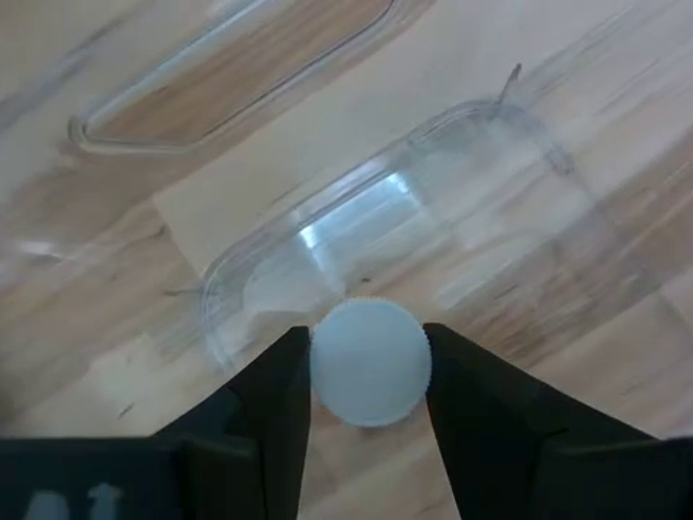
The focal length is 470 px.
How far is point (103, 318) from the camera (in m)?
0.181
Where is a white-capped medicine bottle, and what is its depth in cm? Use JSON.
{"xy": [370, 361], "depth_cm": 9.1}
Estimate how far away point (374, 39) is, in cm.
17.3
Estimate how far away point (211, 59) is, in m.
0.180
